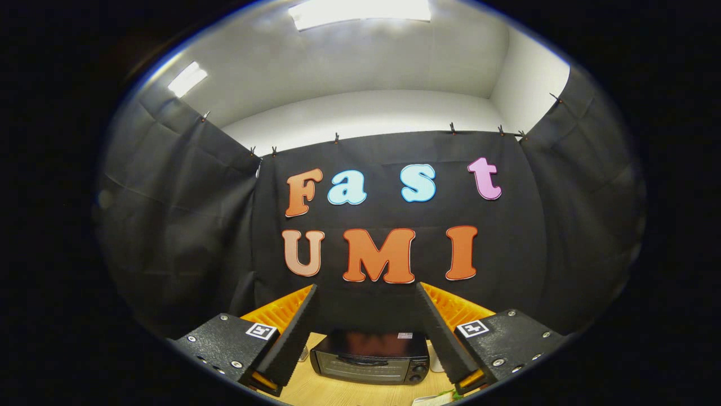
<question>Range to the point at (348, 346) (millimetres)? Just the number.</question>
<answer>454</answer>
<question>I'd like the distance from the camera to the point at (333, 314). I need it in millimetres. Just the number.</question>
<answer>765</answer>
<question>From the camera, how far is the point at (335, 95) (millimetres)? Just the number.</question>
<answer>2164</answer>
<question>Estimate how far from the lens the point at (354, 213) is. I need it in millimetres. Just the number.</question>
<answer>912</answer>
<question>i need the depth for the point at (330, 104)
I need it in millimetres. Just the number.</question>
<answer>2103</answer>
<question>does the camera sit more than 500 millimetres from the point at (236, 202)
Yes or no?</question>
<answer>Yes</answer>
